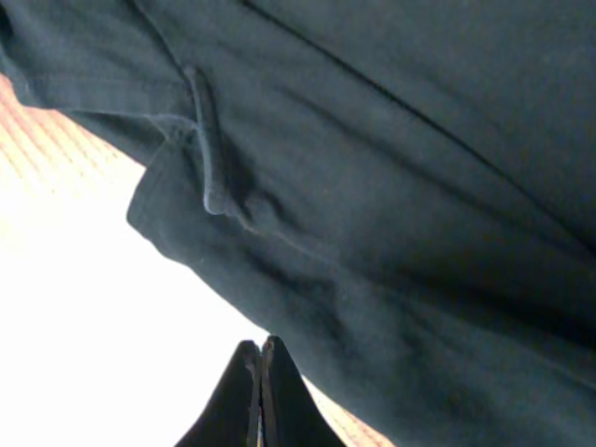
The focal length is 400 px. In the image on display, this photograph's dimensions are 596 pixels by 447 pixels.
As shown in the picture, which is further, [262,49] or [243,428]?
[262,49]

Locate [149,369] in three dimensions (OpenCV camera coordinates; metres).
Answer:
(-0.067, 0.066, 0.177)

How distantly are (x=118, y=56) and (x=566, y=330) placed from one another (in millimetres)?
187

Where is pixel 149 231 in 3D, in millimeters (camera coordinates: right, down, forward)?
(-58, 3, 152)

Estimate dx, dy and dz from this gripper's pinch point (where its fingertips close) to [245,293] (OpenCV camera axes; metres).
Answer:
(-0.011, -0.008, 0.058)

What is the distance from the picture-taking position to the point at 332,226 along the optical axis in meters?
0.148

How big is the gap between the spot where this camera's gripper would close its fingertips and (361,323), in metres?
0.062

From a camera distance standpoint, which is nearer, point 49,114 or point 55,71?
point 55,71

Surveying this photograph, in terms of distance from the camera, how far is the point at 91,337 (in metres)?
0.181

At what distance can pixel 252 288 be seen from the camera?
5.99 inches

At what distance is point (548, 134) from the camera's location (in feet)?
0.460

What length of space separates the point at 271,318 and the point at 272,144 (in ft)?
0.213

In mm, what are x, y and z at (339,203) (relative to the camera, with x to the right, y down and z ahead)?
(14, -7, 147)

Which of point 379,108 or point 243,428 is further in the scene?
point 379,108

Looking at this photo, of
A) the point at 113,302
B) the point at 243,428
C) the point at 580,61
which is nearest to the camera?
the point at 243,428

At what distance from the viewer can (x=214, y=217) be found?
0.153 meters

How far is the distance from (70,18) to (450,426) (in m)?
0.207

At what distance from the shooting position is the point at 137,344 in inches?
6.97

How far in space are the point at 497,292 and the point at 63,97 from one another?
0.181m

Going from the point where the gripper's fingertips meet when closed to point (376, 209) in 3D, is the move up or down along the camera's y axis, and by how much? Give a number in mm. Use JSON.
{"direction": "up", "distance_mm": 39}

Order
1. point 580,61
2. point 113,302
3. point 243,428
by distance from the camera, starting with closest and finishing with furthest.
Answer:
point 243,428 → point 580,61 → point 113,302

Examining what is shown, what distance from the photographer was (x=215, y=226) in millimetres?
153

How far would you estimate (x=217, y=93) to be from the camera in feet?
0.491

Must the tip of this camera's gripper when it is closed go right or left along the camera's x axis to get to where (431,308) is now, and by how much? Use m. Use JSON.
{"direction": "right", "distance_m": 0.054}

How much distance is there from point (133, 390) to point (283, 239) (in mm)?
104

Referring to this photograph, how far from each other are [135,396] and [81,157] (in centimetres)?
11.3

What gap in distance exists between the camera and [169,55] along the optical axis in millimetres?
150
